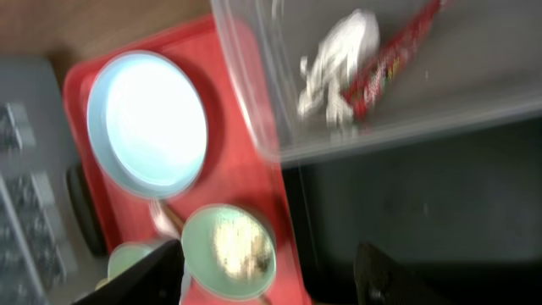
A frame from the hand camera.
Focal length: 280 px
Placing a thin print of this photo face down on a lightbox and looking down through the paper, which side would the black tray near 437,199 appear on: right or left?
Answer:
left
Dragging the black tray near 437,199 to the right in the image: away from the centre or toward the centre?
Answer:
away from the centre
